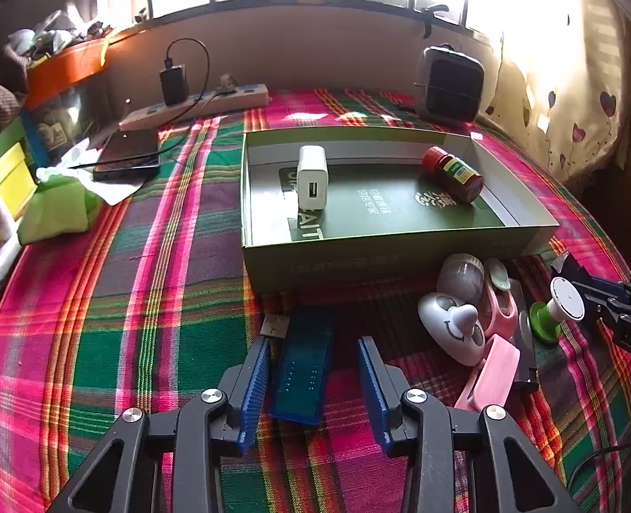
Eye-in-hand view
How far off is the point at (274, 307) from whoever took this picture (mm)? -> 142 mm
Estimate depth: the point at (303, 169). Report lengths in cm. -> 17.3 cm
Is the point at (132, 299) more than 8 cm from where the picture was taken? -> yes
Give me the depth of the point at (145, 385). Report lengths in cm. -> 10.7 cm
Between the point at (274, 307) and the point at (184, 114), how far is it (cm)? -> 38.2 cm
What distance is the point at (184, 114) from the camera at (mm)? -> 356 mm
